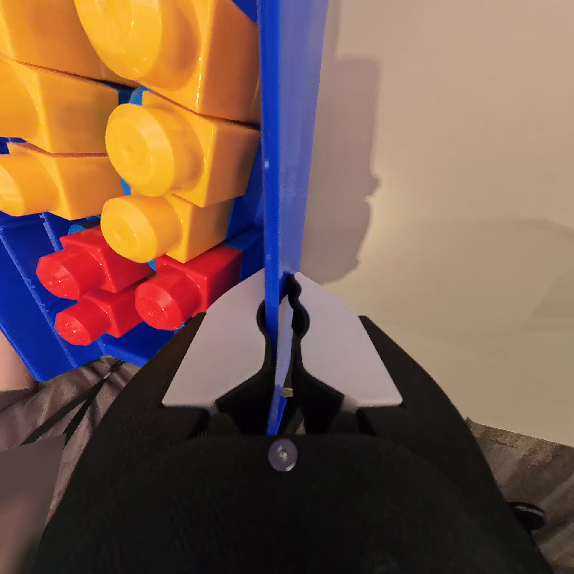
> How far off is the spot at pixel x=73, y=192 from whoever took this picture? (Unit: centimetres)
Roughly 12.9 cm.
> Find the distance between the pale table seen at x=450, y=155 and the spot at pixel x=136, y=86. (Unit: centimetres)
Roughly 27.6 cm.
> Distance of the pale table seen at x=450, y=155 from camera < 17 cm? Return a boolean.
False
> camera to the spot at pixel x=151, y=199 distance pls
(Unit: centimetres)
Roughly 10.6 cm.
